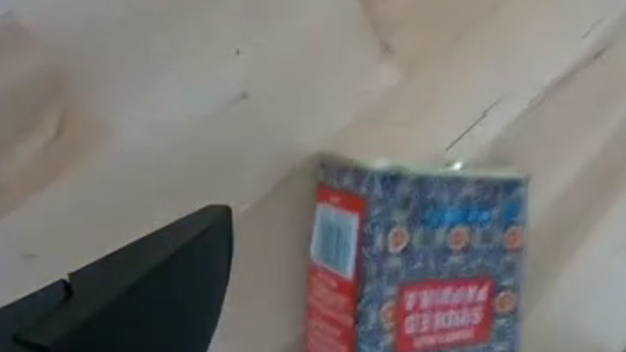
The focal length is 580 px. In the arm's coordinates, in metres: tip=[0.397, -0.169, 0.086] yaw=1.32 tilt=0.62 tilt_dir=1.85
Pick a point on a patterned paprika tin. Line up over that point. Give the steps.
Patterned paprika tin: pixel (411, 338)
Spot straight below the gripper: (264, 172)
Gap right in the picture ≈ 0.029 m
Gap up in the picture ≈ -0.047 m
Picture right, in the arm's axes = (cos(yaw), sin(yaw)) = (cos(1.32), sin(1.32)) = (0.248, 0.969)
Picture up, in the arm's axes = (-sin(yaw), cos(yaw)) = (-0.969, 0.248)
Move = gap right · picture right + gap up · picture up = 0.029 · (0.248, 0.969) + (-0.047) · (-0.969, 0.248) = (0.053, 0.016) m
Goal = tip + move = (0.397, -0.169) + (0.053, 0.016) = (0.450, -0.153) m
Distance to move = √(0.053² + 0.016²) = 0.055 m
Lined up to begin with (within 0.02 m)? 0.055 ≥ 0.02, so no
